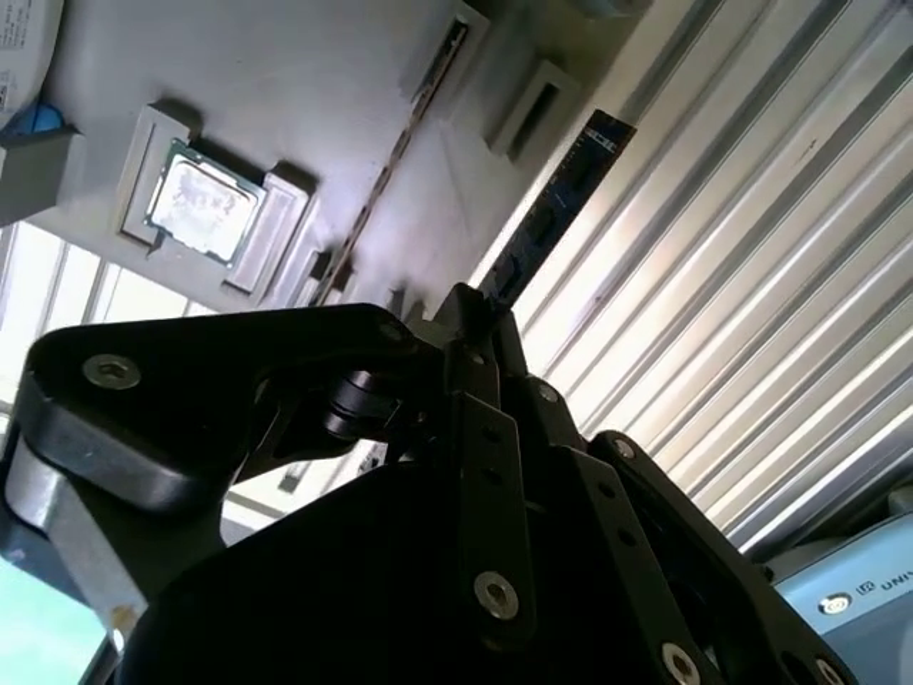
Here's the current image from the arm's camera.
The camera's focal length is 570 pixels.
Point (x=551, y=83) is 24 mm above the table.
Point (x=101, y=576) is 184 mm above the table.
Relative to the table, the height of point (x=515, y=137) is 21 mm.
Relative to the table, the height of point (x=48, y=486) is 175 mm.
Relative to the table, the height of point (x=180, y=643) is 196 mm.
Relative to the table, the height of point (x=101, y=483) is 176 mm.
